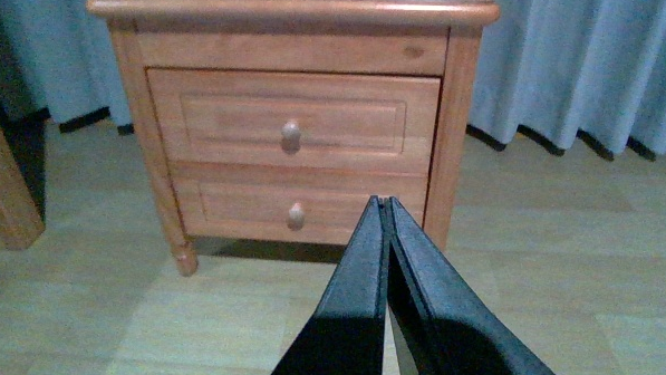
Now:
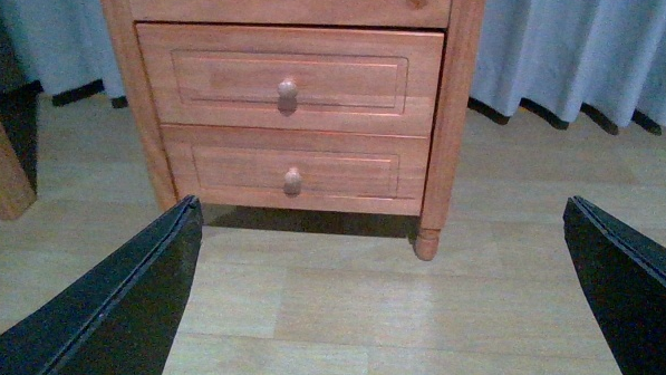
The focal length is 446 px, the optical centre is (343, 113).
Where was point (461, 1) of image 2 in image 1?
[456, 50]
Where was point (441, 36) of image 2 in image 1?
[437, 82]
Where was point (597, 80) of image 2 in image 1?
[592, 108]
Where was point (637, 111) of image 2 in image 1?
[631, 138]
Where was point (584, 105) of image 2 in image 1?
[579, 131]
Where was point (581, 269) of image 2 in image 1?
on the gripper
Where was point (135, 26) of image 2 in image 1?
[146, 71]
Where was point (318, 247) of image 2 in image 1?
[320, 276]
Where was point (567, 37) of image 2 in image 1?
[561, 67]
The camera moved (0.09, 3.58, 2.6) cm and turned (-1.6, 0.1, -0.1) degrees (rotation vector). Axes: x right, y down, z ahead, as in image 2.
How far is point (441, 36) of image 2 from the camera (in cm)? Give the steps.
Same point in image 1: (437, 82)
Lens distortion: small
Corrected for the turn = (437, 82) rotated by (1.6, -0.1, 0.1) degrees = (436, 70)
Disparity in y = 70 - 36 = 34 px
Pixels from centre = 70 - 113 = -43 px
Depth = (focal length × move down - pixels from centre × move ahead) / disparity = (446 × 3.58 - (-43) × 2.6) / 34 = (1596.68 - (-111.8)) / 34 = 1708.48 / 34 = 50.2 cm
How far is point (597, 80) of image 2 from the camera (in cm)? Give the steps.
Same point in image 1: (592, 108)
Lens distortion: small
Corrected for the turn = (592, 108) rotated by (1.6, -0.1, 0.1) degrees = (591, 96)
Disparity in y = 96 - 80 = 16 px
Pixels from centre = 96 - 113 = -17 px
Depth = (focal length × move down - pixels from centre × move ahead) / disparity = (446 × 3.58 - (-17) × 2.6) / 16 = (1596.68 - (-44.2)) / 16 = 1640.88 / 16 = 102.6 cm
